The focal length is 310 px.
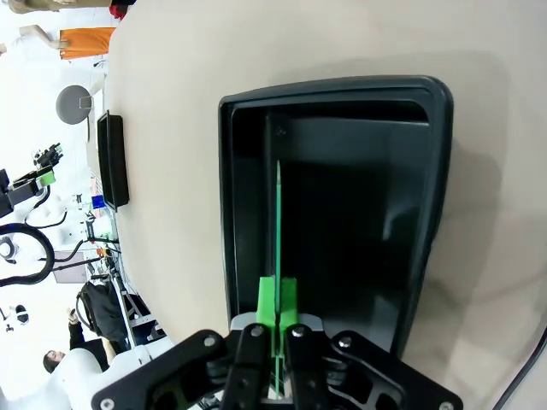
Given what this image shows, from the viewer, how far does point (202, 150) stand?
26.8cm

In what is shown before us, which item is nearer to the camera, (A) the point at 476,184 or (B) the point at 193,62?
(A) the point at 476,184

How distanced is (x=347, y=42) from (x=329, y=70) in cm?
1.9

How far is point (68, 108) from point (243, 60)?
1.859 m

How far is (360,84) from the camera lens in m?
0.105

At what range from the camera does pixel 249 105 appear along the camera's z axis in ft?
0.533

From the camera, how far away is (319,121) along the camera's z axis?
16.0cm

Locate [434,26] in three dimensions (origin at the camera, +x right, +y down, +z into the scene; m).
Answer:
(0.067, -0.078, 0.098)

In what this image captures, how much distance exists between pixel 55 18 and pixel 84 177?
1.725m

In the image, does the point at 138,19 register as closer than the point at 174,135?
No

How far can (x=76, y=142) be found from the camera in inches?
99.71

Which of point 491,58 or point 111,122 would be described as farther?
point 111,122

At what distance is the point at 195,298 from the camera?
35.5 centimetres

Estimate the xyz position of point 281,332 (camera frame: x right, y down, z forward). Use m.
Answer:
(0.003, 0.047, 0.112)

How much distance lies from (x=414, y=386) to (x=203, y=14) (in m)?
0.297

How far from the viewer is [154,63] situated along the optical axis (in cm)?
33.8

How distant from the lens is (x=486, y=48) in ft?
0.277

